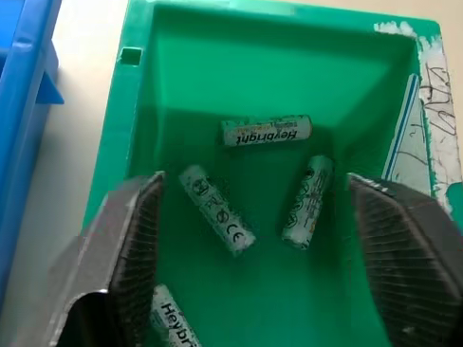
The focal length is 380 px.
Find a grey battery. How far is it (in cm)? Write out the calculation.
Pixel: (250, 131)
Opposite edges: (223, 134), (312, 125)
Size in the image = sqrt((312 - 223)**2 + (134 - 125)**2) = 89 px
True size ~ 5.3 cm
Depth = focal length * true size / size in the image = 380 * 5.3 / 89 = 22.6 cm
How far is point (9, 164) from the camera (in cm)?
13.0
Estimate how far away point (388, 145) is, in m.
0.17
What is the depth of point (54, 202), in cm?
20.5
